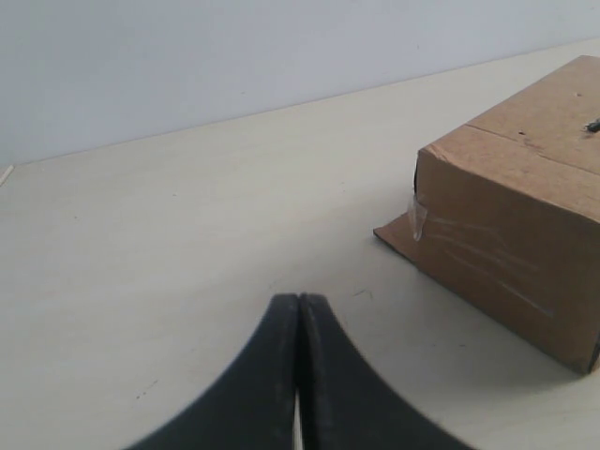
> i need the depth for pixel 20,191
Approximately 0.606 meters.
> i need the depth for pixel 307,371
Approximately 0.090 meters.
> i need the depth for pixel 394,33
Approximately 0.632 meters.
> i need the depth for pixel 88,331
Approximately 0.377 meters.
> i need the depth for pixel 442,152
Approximately 0.300 meters.
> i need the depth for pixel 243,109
Approximately 0.668 meters.
